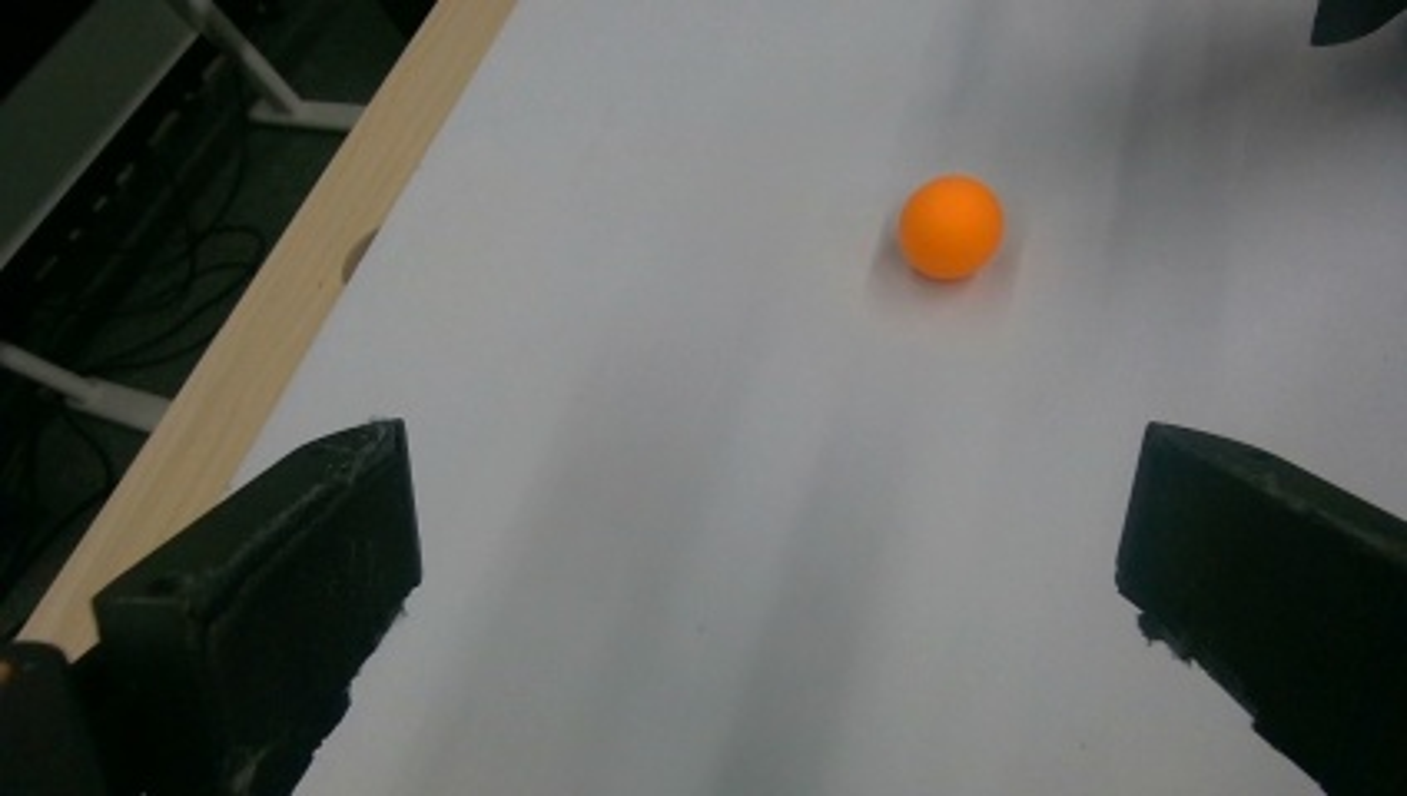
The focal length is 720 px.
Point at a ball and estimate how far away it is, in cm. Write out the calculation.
Pixel: (954, 227)
Edge pixels: (897, 228), (1003, 228)
Span in pixels = 1003 - 897 = 106 px
Real span: about 4.0 cm
Depth = focal length * real span / span in pixels = 720 * 4.0 / 106 = 27.2 cm
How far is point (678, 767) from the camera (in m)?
0.247
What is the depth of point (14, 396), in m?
1.462
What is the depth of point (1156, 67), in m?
0.325
